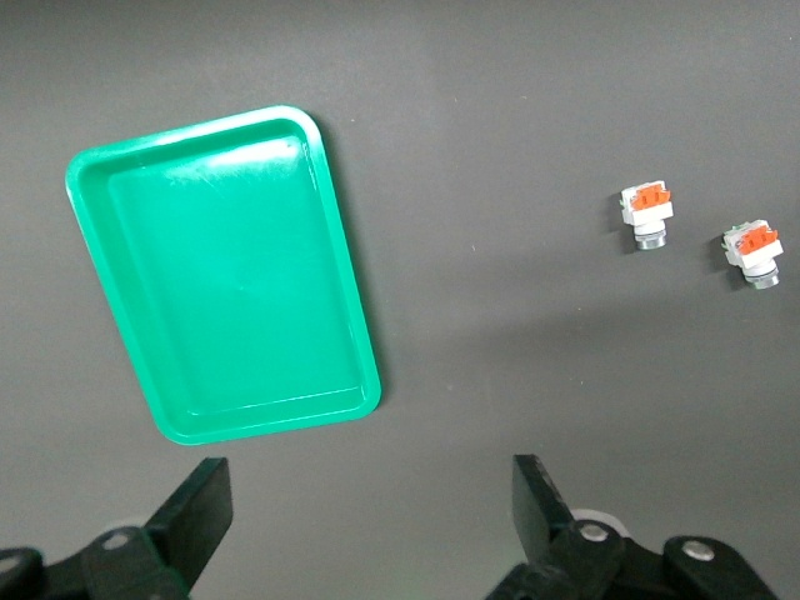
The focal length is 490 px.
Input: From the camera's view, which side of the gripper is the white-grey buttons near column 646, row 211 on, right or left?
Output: right
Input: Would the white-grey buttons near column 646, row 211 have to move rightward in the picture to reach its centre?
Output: no
